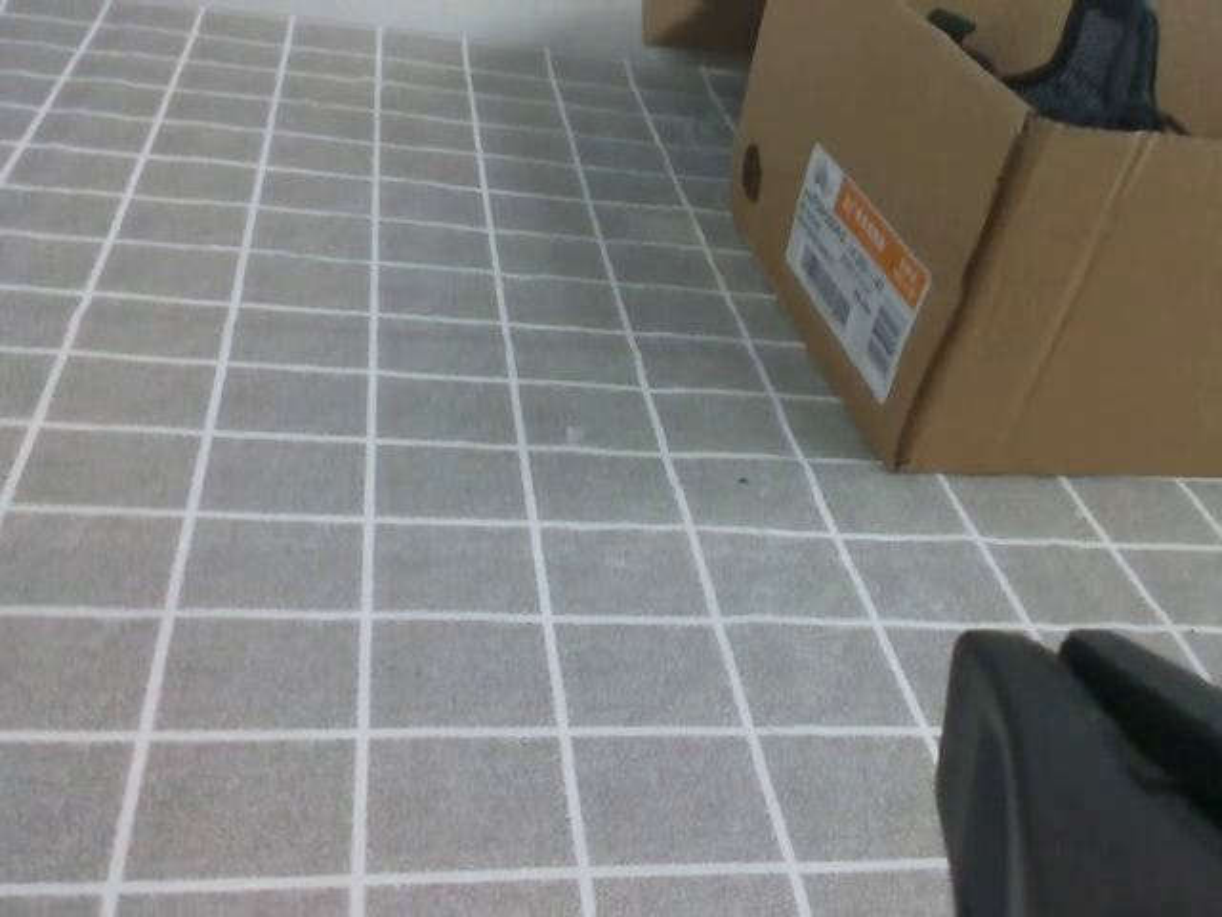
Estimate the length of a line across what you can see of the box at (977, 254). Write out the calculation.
Real size: about 13.4 cm
Edge pixels: (977, 65), (977, 472)
Size in the image = 472 - 65 = 407 px
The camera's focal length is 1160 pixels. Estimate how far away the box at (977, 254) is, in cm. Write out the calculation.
Distance = focal length * real size / size in the image = 1160 * 13.4 / 407 = 38.2 cm
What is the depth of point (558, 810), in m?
0.270
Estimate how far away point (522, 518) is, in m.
0.351
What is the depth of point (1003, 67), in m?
0.527
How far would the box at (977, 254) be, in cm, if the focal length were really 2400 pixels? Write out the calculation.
Distance = focal length * real size / size in the image = 2400 * 13.4 / 407 = 79.0 cm
